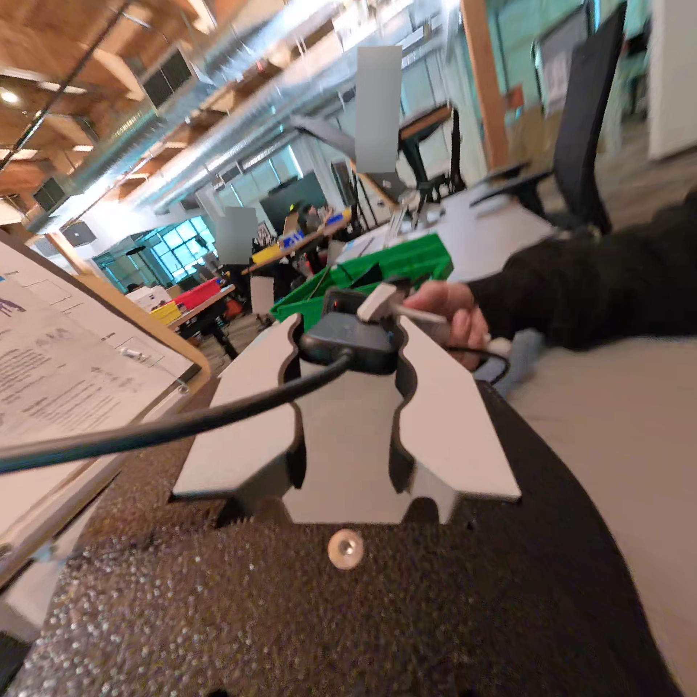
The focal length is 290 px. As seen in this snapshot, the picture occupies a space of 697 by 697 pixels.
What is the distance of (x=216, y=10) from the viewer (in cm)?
318.4

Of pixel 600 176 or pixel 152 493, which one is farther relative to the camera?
pixel 600 176

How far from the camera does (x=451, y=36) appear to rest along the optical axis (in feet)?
14.631

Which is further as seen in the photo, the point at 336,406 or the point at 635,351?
the point at 336,406

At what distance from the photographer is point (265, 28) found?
2762mm

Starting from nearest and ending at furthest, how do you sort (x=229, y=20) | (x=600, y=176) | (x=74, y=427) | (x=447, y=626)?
(x=447, y=626) < (x=74, y=427) < (x=229, y=20) < (x=600, y=176)

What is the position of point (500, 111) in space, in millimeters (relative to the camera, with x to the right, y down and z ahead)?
(1573, -2450, 3021)

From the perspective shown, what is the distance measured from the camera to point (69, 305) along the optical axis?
368 millimetres

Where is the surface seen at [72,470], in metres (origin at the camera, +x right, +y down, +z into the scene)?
(-0.258, 0.114, 0.273)

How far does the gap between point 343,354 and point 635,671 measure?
9.6cm

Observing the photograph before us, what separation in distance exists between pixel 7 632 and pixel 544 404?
577mm

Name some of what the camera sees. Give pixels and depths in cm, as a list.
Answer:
- grey table (584,415): 22.7 cm
- green bin (377,268): 60.8 cm
- dark USB hub (347,339): 12.3 cm
- document board (75,358): 33.7 cm

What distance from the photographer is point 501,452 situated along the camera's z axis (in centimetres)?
7.1

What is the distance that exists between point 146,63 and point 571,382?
565.7 cm

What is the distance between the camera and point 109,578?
50 millimetres

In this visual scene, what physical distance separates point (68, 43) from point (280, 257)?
295.6cm

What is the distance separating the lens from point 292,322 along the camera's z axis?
0.124 meters

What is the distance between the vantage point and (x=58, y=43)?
113.09 inches
